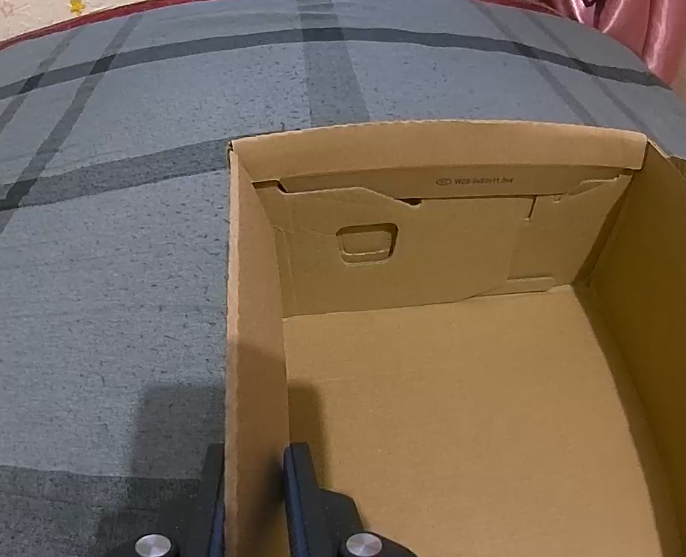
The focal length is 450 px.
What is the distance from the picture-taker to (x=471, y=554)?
0.17 metres

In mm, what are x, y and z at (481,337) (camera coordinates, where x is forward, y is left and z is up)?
(248, -79, -31)

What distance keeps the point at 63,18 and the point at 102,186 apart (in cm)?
104.6

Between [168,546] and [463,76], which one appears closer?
[168,546]

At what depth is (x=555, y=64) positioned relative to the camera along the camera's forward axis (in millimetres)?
584

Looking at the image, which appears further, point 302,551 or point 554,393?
point 554,393

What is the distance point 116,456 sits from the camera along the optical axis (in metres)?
0.19

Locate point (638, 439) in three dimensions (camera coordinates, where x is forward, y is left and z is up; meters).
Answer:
(0.207, -0.174, -0.081)

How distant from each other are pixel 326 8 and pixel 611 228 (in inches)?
23.11

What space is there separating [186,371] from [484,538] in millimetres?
174

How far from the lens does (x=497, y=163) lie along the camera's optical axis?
0.20m

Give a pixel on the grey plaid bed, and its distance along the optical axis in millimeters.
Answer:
(4, 290), 259 millimeters

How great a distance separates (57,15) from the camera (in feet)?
3.04

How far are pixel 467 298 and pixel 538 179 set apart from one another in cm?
8.7

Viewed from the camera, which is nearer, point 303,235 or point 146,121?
point 303,235

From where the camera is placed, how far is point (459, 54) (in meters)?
0.55

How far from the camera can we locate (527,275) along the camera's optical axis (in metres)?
0.26

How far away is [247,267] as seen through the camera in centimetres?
14.4
